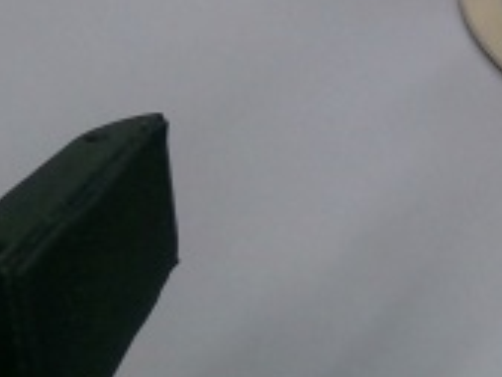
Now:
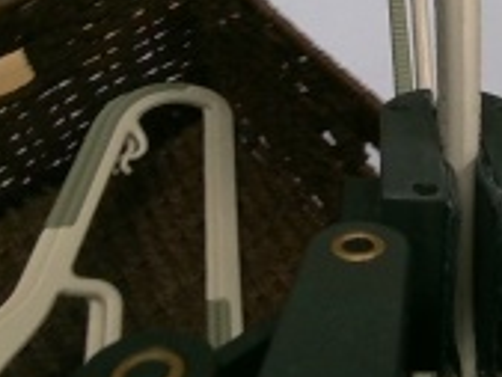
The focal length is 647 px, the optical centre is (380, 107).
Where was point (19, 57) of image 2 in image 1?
out of view
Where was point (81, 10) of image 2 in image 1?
out of view
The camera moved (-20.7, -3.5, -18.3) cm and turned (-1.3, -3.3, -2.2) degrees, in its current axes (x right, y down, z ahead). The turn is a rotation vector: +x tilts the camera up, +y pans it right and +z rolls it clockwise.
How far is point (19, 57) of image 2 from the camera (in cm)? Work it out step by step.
In image 1: out of view, so can't triangulate
Depth ≈ 42.3 cm
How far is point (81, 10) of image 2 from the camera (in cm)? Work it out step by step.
In image 1: out of view, so can't triangulate
Depth ≈ 30.7 cm
